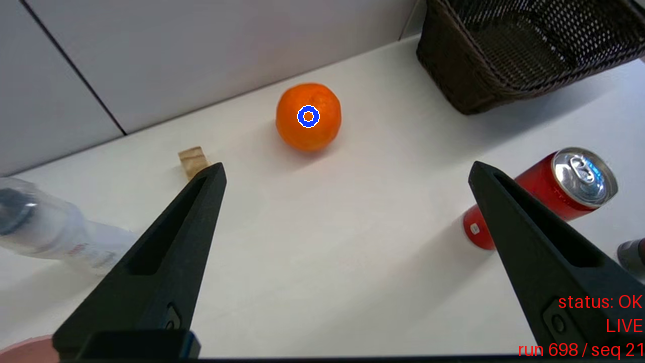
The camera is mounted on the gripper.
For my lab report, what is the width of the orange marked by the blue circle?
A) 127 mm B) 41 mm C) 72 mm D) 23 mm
C)
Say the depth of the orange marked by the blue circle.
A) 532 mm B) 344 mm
B)
